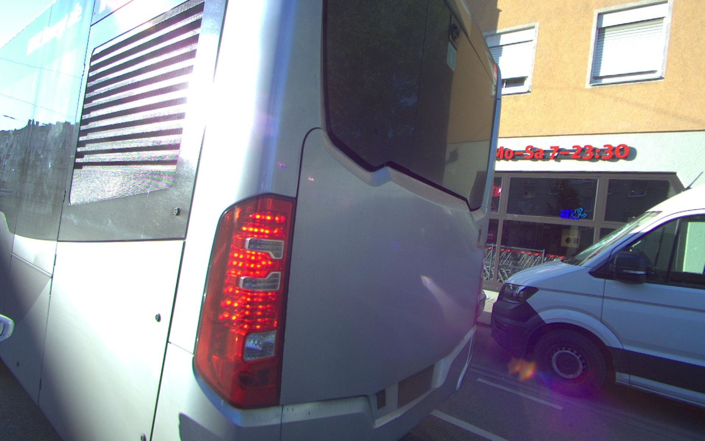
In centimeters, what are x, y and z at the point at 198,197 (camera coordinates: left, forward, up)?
(50, 117, 10)

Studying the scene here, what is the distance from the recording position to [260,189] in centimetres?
118

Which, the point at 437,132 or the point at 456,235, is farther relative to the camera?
the point at 456,235

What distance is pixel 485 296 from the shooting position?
2.90m

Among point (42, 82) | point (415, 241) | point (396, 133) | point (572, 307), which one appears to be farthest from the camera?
point (572, 307)

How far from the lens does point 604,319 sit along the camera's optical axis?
387cm

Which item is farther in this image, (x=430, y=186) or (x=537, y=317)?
(x=537, y=317)

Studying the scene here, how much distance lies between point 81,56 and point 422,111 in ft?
6.03

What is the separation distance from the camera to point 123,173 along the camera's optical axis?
1714mm

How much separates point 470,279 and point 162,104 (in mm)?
2054

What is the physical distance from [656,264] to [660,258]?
84mm

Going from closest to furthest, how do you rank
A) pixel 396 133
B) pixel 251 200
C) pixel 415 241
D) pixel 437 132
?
1. pixel 251 200
2. pixel 396 133
3. pixel 415 241
4. pixel 437 132

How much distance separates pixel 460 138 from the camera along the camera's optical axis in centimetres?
218

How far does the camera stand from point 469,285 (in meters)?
2.55

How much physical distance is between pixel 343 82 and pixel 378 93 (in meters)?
0.21

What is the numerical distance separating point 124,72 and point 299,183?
4.75ft

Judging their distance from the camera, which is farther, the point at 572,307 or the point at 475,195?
the point at 572,307

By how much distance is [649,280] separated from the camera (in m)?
3.63

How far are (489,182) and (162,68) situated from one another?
226 centimetres

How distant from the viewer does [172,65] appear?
1.49 m

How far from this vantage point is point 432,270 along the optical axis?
75.6 inches

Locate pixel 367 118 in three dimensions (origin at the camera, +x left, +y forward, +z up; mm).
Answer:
(-51, 1397, 415)

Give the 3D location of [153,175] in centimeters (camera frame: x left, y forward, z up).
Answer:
(88, 159, 23)
